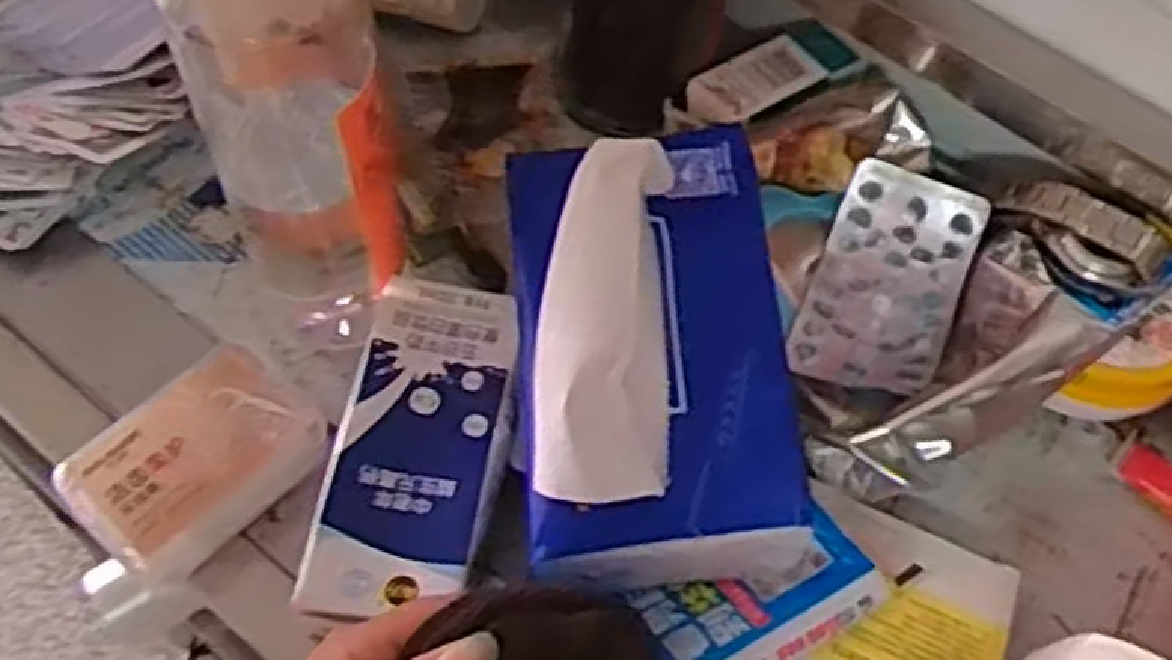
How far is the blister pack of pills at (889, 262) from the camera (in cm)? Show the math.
Edges: (924, 175), (847, 388)
Actual size ≈ 9.0 cm
Apparent size = √((924 - 847)² + (388 - 175)²) = 226 px
Focal length ≈ 1190 px
Distance = focal length · actual size / apparent size = 1190 · 9.0 / 226 = 47.4 cm
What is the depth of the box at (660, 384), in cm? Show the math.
Edges: (624, 140), (672, 584)
Actual size ≈ 15.0 cm
Apparent size = √((672 - 624)² + (584 - 140)²) = 447 px
Distance = focal length · actual size / apparent size = 1190 · 15.0 / 447 = 39.9 cm
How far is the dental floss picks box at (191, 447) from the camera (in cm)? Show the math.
Edges: (104, 548), (296, 388)
Actual size ≈ 9.1 cm
Apparent size = √((296 - 104)² + (548 - 388)²) = 250 px
Distance = focal length · actual size / apparent size = 1190 · 9.1 / 250 = 43.3 cm
